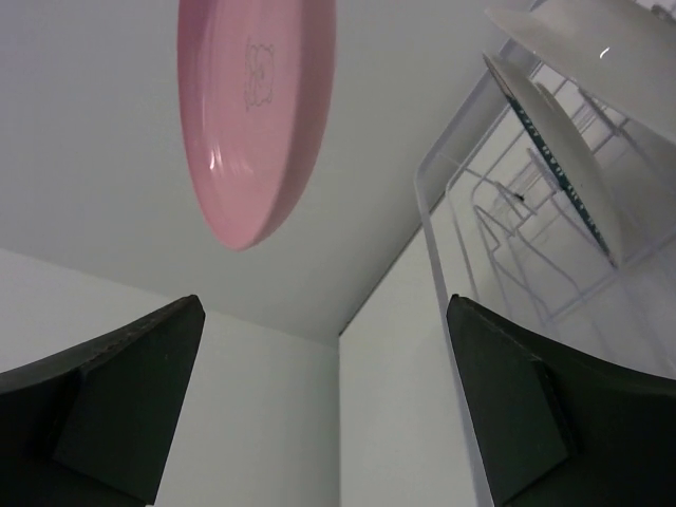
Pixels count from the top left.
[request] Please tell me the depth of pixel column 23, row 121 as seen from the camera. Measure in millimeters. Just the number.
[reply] 610
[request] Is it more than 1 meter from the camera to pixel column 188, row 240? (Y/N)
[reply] N
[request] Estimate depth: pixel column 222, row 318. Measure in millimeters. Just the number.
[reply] 878
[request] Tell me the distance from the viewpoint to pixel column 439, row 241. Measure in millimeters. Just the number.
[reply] 595
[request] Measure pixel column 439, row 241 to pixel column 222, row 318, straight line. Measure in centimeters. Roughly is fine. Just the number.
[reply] 51
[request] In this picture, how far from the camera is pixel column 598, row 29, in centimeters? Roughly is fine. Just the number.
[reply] 21
